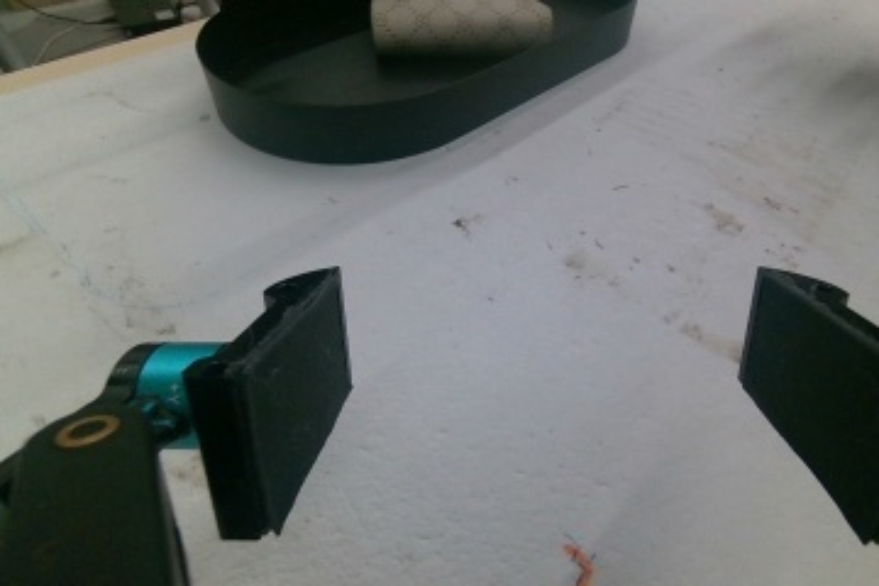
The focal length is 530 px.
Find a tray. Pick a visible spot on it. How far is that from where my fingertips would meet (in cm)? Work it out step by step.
Where the fingertips would meet: at (543, 328), depth: about 11.4 cm
Tray: at (284, 76), depth: about 30.5 cm
Forward = object depth - fingertip depth = 30.5 - 11.4 = 19.1 cm
Right of the fingertips: about -13.3 cm
Down from the fingertips: about -13.3 cm
Distance = sqrt(forward^2 + right^2 + down^2) = sqrt(19.1^2 + (-13.3)^2 + (-13.3)^2) = 26.8 cm
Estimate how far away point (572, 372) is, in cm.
17.8
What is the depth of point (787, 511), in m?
0.149
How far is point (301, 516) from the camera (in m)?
0.142
